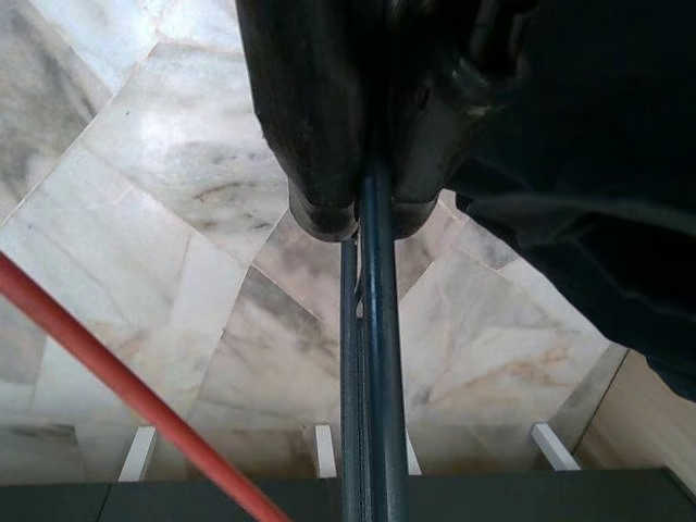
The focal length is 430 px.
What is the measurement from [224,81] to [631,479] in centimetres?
110.7

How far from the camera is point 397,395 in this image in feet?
0.207

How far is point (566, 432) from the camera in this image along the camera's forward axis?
48.05 inches

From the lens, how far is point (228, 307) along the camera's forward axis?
88.2cm

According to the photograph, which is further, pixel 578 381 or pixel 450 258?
pixel 578 381

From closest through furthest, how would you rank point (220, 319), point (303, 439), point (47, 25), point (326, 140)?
1. point (326, 140)
2. point (47, 25)
3. point (220, 319)
4. point (303, 439)

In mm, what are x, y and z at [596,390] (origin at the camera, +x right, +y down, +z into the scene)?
(665, 330, 1152)

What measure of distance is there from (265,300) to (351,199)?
0.833 m

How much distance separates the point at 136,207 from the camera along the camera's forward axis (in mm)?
761

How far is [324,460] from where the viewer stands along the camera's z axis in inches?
37.95

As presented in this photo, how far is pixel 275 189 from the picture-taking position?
2.582 ft

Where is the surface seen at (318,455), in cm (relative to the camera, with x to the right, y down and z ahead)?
(-6.8, 42.7, 98.4)

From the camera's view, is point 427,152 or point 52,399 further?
point 52,399

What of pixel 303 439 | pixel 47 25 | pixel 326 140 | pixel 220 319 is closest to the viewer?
pixel 326 140

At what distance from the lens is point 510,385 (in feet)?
3.619

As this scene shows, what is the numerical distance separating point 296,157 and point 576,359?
3.979 ft

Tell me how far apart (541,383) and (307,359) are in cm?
61.6

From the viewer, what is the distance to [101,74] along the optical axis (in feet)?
2.170

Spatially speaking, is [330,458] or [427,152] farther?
[330,458]

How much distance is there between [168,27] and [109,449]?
35.43 inches

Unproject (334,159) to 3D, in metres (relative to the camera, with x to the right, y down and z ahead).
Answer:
(-0.002, -0.017, 0.067)

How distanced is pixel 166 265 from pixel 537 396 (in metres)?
0.965

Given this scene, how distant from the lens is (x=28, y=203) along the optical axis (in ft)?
2.404
